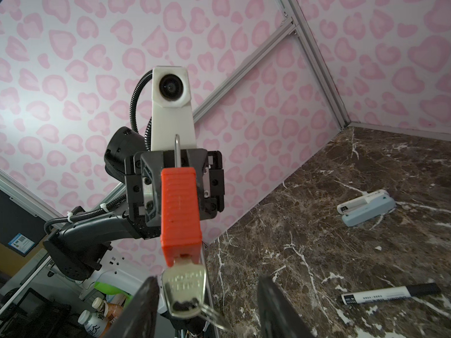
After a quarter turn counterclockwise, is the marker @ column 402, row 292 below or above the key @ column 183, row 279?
above
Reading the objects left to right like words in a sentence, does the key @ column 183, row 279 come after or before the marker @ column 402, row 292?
before
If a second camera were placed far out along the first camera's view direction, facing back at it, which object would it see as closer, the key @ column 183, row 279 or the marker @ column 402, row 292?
the marker
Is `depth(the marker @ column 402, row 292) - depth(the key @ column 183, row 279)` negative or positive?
positive
